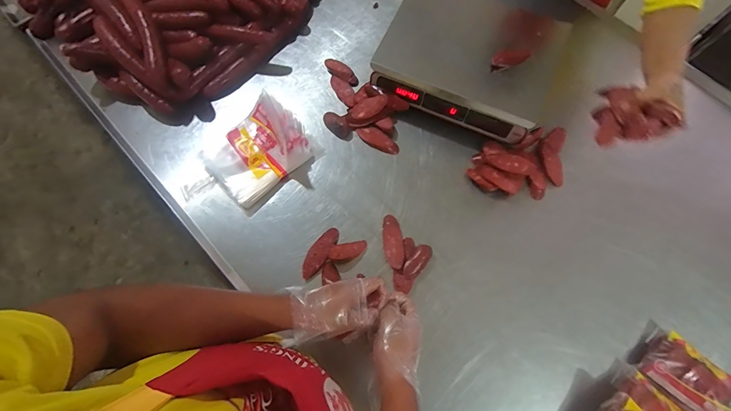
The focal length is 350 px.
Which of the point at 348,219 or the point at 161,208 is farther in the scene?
the point at 161,208

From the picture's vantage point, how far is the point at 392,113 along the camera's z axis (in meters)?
0.775

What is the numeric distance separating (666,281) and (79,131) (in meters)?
2.041

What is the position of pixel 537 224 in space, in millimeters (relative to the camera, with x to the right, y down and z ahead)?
(355, 39, 713)

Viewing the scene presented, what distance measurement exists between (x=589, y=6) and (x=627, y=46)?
0.136 m

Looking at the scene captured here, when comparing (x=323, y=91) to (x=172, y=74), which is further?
(x=323, y=91)

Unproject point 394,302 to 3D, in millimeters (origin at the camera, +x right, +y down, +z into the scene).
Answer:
(49, 165, 587)

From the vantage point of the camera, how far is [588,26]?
0.896 m

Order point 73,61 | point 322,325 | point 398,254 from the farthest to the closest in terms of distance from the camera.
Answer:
point 73,61
point 398,254
point 322,325

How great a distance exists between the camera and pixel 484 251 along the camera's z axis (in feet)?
2.295

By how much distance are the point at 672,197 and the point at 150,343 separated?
3.181 ft

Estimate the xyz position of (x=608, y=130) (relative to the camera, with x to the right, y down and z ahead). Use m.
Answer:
(0.380, -0.118, 0.542)

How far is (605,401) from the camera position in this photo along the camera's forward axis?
0.577m

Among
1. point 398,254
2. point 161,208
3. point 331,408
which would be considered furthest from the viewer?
point 161,208

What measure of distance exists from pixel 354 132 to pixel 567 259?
20.28 inches

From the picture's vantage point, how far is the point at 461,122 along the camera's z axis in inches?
29.10

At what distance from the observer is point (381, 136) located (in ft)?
2.507

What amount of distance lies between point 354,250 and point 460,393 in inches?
12.58

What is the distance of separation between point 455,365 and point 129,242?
1397mm

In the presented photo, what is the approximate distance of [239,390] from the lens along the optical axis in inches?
12.62

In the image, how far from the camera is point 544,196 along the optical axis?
72.9 cm

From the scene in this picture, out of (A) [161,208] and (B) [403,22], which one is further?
(A) [161,208]

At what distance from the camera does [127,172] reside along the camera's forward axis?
4.946ft
